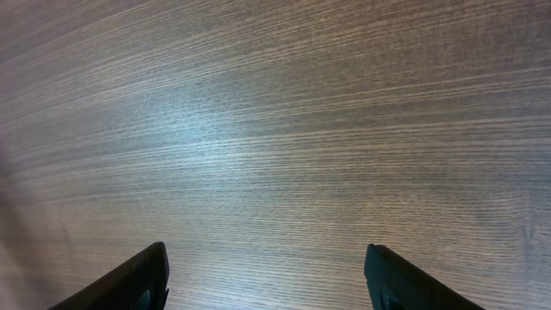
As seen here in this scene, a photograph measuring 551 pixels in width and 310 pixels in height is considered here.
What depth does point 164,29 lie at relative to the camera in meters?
0.248

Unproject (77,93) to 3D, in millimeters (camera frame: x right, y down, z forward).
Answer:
(-210, -65, 297)

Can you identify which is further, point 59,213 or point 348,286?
point 59,213

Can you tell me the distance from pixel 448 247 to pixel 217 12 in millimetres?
244

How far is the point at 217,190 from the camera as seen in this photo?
24.5 centimetres

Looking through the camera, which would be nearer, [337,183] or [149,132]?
[337,183]

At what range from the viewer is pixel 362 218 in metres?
0.201

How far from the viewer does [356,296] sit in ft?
0.685

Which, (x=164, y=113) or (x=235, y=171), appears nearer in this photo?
(x=235, y=171)

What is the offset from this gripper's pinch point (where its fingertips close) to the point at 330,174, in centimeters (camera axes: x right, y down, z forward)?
(4.3, -2.0, 11.2)

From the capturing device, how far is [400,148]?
0.188 meters

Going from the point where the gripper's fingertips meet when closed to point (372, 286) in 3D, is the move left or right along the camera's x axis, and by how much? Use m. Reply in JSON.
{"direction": "right", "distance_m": 0.032}

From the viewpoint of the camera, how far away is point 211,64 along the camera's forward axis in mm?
234

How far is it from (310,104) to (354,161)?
52 mm

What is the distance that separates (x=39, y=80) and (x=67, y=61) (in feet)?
0.179

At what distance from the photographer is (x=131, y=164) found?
0.279 m

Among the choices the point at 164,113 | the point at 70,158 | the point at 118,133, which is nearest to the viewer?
the point at 164,113

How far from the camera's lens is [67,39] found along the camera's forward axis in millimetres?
295

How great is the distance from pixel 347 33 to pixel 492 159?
123mm

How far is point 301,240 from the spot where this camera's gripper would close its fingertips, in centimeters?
13.2

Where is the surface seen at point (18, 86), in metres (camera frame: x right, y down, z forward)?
(-0.308, -0.082, 0.335)

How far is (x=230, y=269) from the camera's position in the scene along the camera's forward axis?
24.8 cm

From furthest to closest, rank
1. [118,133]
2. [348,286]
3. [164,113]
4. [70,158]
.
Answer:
[70,158], [118,133], [164,113], [348,286]

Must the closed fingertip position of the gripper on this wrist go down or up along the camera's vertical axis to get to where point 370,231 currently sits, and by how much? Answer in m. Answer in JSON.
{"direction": "down", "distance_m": 0.021}

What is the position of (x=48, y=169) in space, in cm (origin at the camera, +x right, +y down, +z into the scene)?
(-26.7, 1.8, 32.9)

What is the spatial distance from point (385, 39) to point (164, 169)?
215 millimetres
